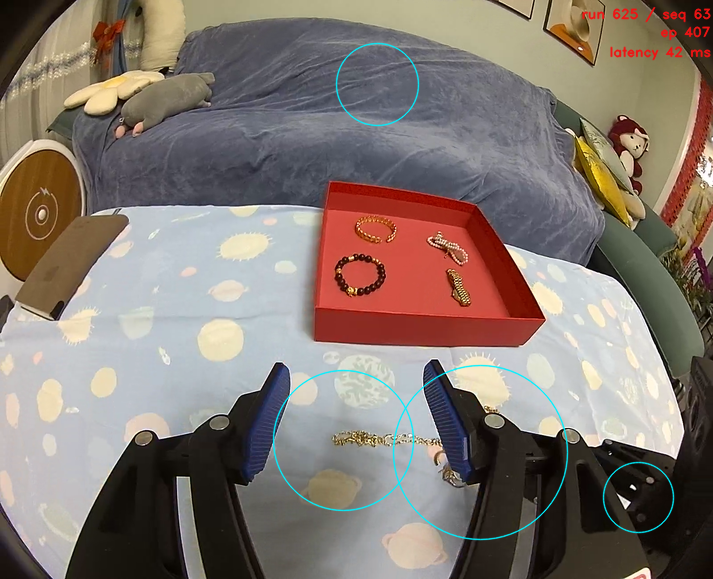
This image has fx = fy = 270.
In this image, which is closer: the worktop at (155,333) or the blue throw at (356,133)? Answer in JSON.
{"value": "worktop"}

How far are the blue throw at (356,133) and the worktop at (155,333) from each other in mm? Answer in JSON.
{"value_mm": 766}

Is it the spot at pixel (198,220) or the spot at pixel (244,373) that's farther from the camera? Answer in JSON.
{"value": "spot at pixel (198,220)"}

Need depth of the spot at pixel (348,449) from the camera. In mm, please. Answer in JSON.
{"value_mm": 190}

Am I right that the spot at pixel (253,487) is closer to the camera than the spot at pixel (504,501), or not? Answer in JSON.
{"value": false}

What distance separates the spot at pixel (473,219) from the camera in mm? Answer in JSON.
{"value_mm": 412}

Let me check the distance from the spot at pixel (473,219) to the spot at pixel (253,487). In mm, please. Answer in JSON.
{"value_mm": 454}

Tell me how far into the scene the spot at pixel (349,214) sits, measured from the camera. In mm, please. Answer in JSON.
{"value_mm": 404}

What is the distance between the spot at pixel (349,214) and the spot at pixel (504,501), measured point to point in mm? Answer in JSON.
{"value_mm": 403}

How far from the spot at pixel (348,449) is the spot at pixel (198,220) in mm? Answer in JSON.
{"value_mm": 352}

